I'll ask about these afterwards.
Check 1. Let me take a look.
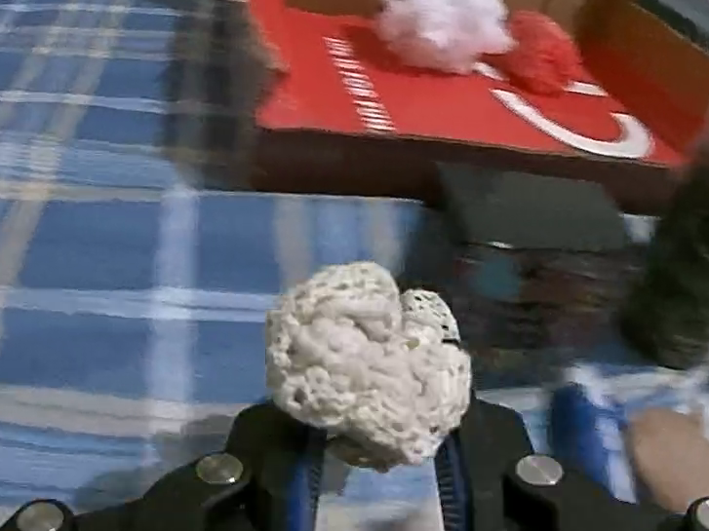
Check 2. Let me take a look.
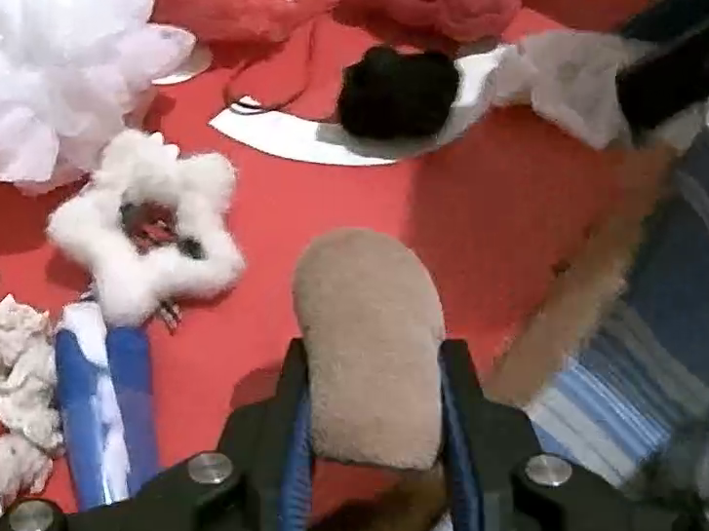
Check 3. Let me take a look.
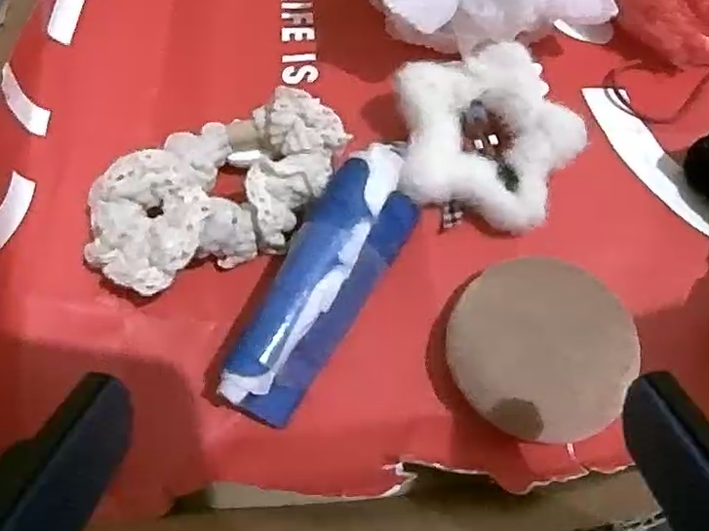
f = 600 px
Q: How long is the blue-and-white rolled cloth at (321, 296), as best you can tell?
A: ~8.0 centimeters
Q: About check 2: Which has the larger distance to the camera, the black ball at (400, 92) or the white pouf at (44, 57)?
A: The black ball
